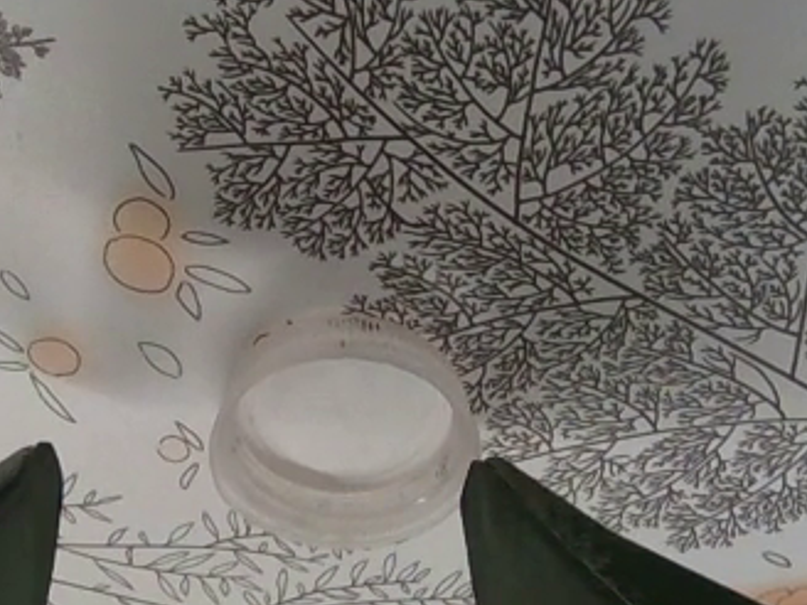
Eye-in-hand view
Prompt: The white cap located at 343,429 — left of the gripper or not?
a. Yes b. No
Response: b. No

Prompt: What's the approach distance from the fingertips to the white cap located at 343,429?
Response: 1.1 cm

